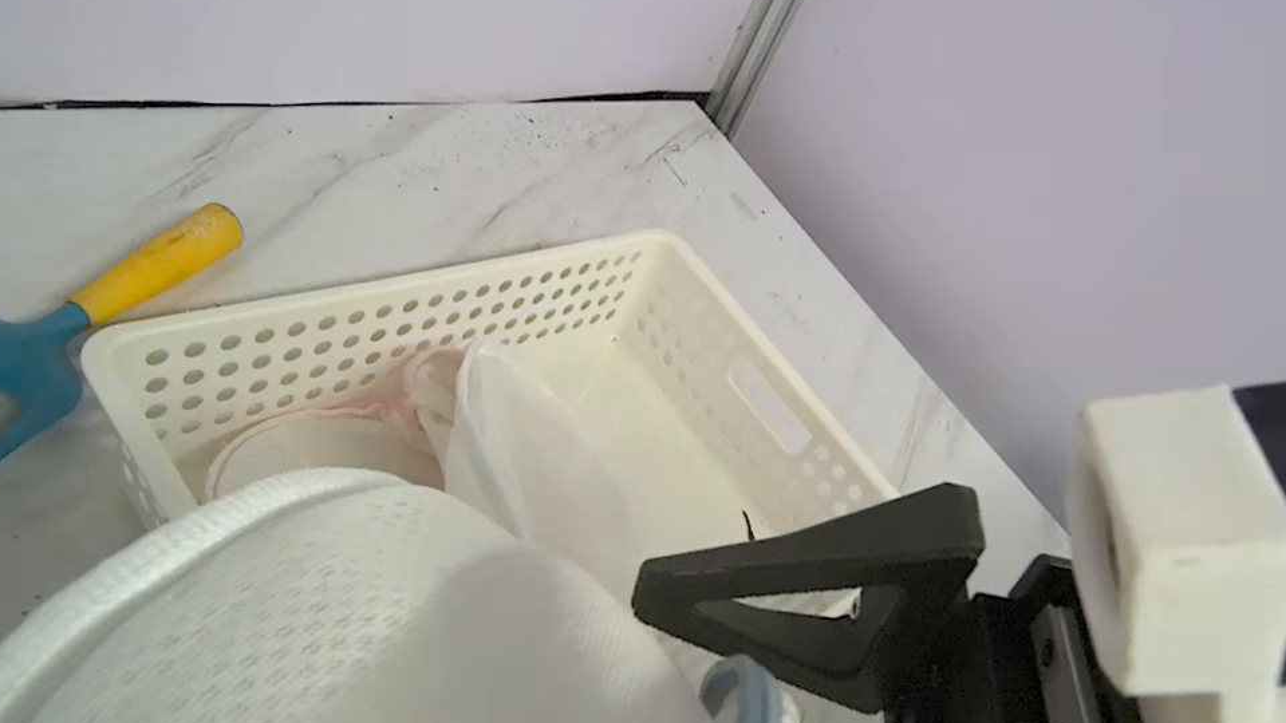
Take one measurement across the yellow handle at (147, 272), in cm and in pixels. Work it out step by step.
True size ≈ 9.2 cm
Edges: (86, 312), (236, 216)
Size in pixels = √((236 − 86)² + (312 − 216)²) = 178 px
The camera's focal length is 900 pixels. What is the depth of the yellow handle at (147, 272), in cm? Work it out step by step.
Distance from the camera = focal length × true size ÷ size in pixels = 900 × 9.2 ÷ 178 = 46.5 cm
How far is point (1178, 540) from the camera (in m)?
0.115
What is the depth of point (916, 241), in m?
0.844
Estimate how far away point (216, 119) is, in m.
0.566
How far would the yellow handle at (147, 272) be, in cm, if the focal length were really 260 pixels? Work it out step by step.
Distance from the camera = focal length × true size ÷ size in pixels = 260 × 9.2 ÷ 178 = 13.4 cm
